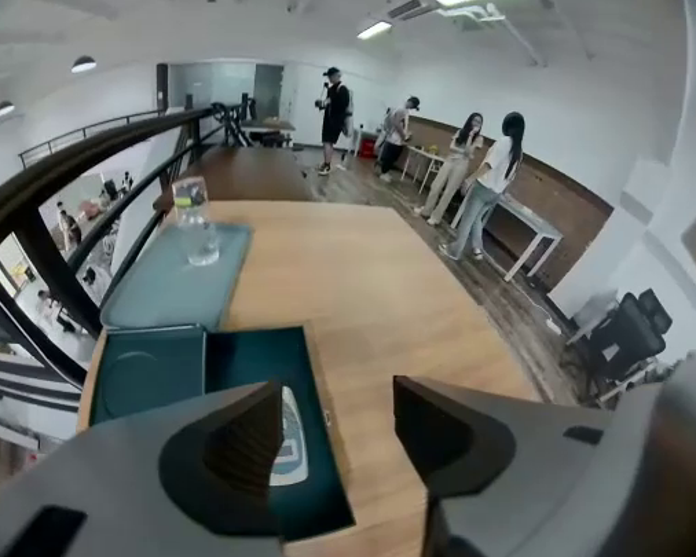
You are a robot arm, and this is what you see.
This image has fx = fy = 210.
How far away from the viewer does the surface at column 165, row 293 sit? approximately 11.9 inches
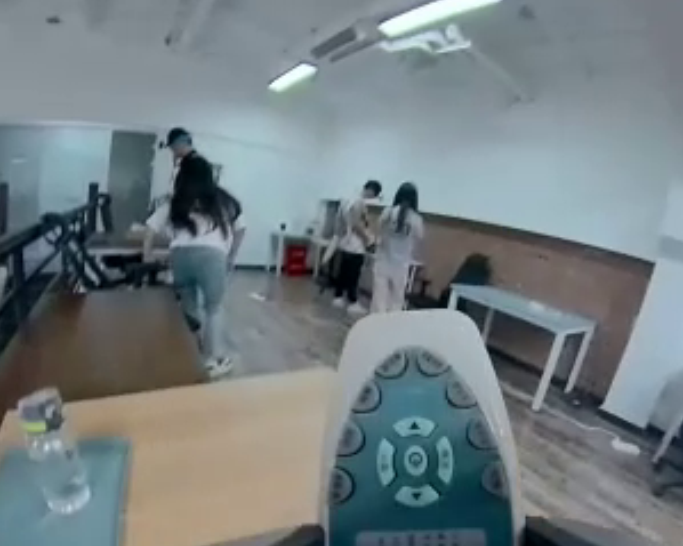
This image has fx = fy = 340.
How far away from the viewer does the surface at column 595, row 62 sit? approximately 98.8 inches
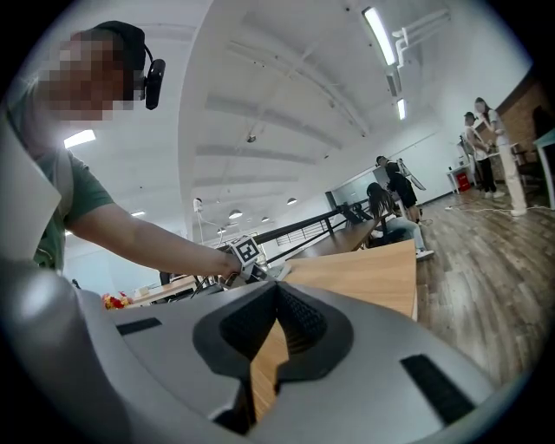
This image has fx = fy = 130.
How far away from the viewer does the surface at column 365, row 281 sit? approximately 11.9 inches
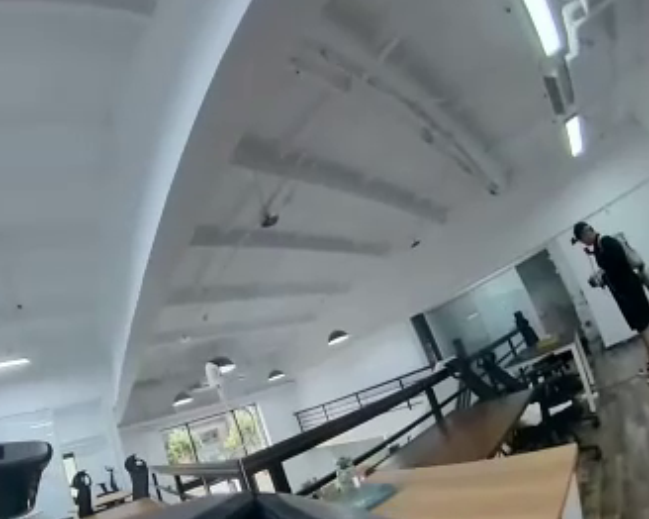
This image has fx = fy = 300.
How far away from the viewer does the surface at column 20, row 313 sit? approximately 119.7 inches
